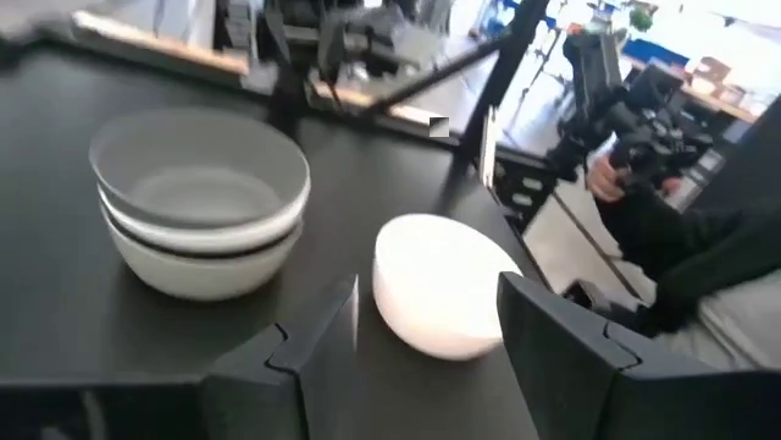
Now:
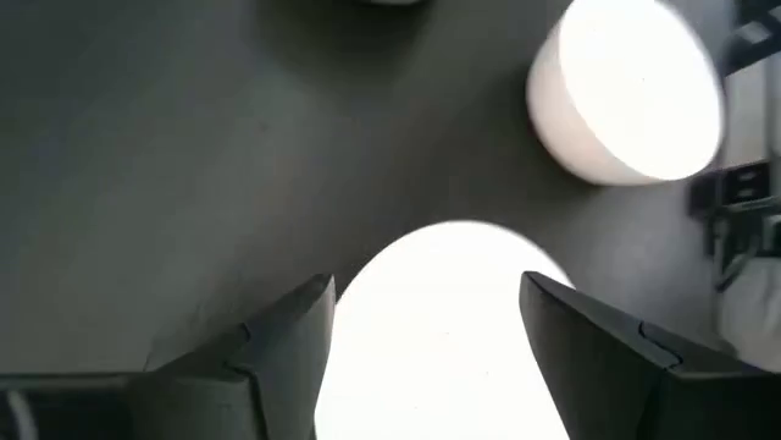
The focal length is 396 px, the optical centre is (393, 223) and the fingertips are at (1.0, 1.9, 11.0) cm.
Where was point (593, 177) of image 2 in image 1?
[457, 354]
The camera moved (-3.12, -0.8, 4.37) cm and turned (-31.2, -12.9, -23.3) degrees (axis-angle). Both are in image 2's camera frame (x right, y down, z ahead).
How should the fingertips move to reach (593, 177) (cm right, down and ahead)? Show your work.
Same point in image 1: (457, 354)
Lens distortion: small
Corrected for the turn = (457, 354) rotated by (31.2, 12.9, 23.3) degrees = (533, 172)
Shift in x = 533 - 593 = -60 px
Pixels from centre = 533 - 393 = 140 px
Depth = (focal length * move right - pixels from centre * move ahead) / shift = (396 * (-3.12) - 140 * 4.37) / (-60) = (-1235.52 - 611.8) / (-60) = -1847.32 / (-60) = 30.8 cm
Right of the camera = (x - centre x) * depth / focal length = (593 - 393) * 30.8 / 396 = 15.6 cm
Down from the camera = (y - centre y) * depth / focal length = (177 - 223) * 30.8 / 396 = -3.6 cm
From the fingertips = (right, down, depth) - fingertips = (15.6, -3.6, 30.8) - (1.0, 1.9, 11.0) = (14.6, -5.5, 19.8) cm
Between the fingers? no
